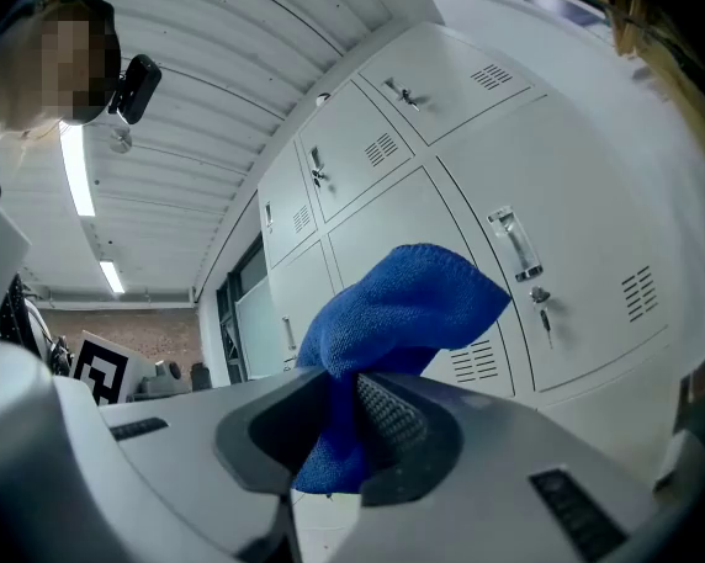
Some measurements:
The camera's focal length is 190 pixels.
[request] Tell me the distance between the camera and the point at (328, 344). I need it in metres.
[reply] 0.10 m
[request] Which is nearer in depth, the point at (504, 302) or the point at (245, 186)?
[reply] the point at (504, 302)
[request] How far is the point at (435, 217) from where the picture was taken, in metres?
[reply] 0.30 m
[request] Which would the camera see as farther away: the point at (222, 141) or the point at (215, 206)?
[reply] the point at (215, 206)
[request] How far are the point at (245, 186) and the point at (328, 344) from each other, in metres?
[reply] 2.36 m
